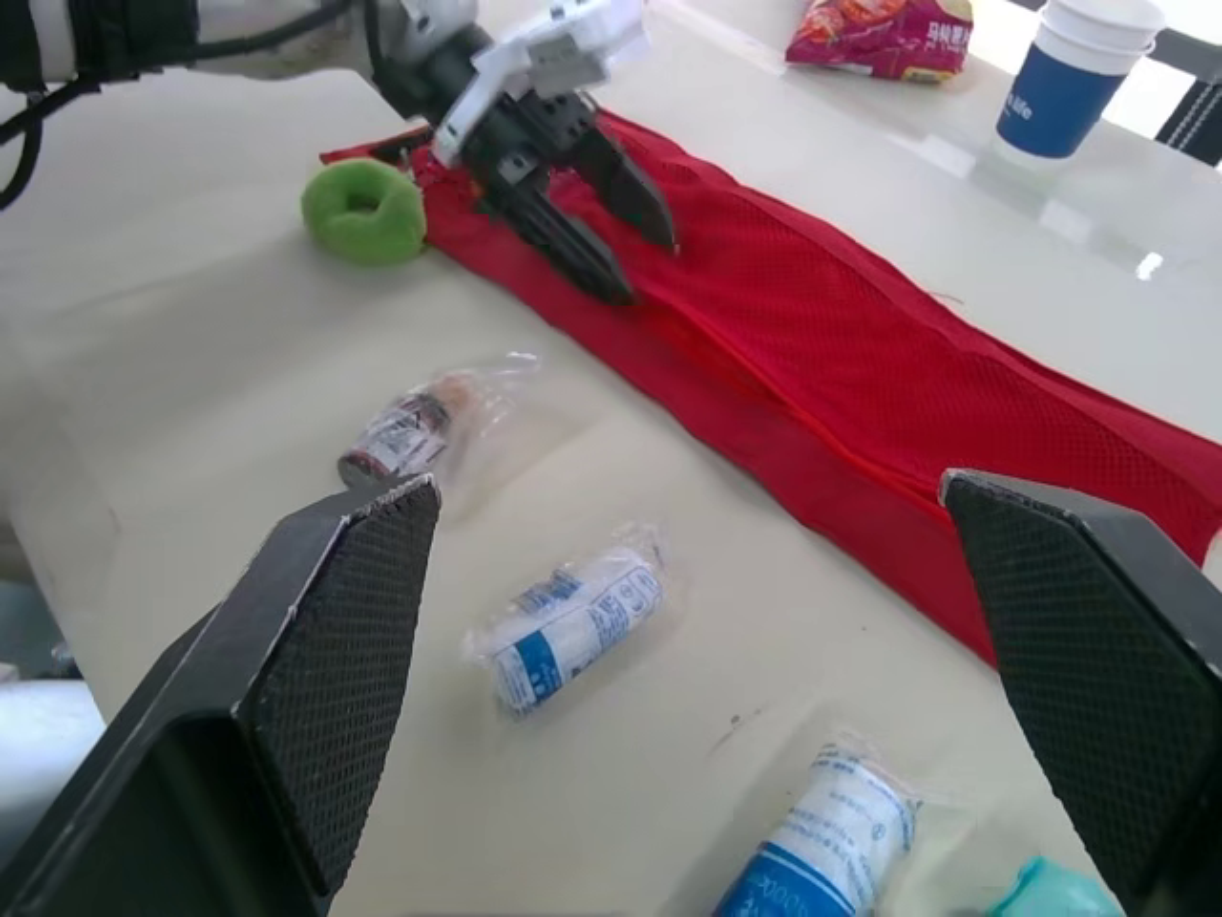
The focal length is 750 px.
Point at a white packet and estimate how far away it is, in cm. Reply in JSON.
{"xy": [558, 629], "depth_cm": 25.2}
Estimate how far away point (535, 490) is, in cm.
30.6
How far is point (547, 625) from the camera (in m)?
0.25
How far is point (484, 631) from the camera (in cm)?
26.7
